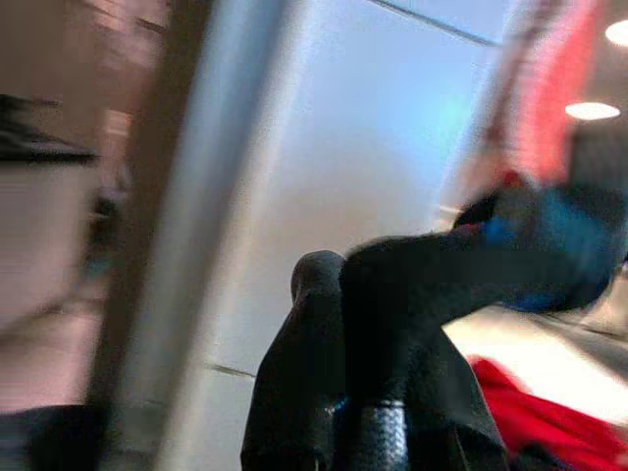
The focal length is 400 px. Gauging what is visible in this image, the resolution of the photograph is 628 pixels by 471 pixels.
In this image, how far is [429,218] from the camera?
0.943 feet

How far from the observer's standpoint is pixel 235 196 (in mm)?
258

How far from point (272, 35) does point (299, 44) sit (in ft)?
0.056

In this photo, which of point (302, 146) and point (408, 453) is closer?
point (408, 453)

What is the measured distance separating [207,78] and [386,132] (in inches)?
4.70

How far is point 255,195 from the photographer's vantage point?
26.0 cm

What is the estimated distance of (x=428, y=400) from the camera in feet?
0.187

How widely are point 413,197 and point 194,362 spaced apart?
0.196 m

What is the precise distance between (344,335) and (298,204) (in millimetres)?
212

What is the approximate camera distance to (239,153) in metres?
0.251

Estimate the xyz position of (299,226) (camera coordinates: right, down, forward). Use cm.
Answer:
(-1.2, -0.6, 27.5)

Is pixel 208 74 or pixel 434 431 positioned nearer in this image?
pixel 434 431

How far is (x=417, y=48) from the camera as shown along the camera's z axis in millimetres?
259

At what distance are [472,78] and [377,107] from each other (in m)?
0.069

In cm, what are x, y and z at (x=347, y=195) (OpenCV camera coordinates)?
(2.1, -2.7, 27.5)

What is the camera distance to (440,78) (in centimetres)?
26.5

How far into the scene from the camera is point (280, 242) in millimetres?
276

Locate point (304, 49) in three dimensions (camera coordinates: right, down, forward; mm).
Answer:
(-8, -114, 245)

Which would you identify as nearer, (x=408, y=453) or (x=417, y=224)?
(x=408, y=453)

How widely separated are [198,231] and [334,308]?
0.706ft

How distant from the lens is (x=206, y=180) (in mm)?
257
